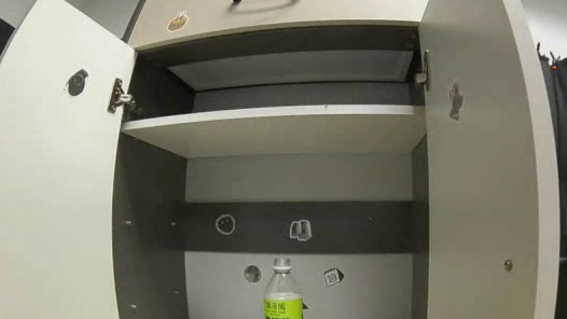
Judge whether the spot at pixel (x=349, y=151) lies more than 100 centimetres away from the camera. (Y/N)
N.
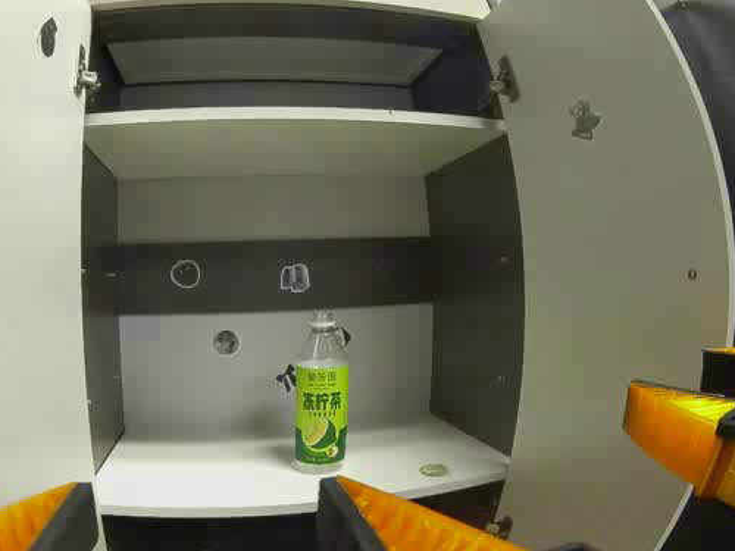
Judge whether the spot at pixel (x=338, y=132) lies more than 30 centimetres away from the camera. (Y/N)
Y.
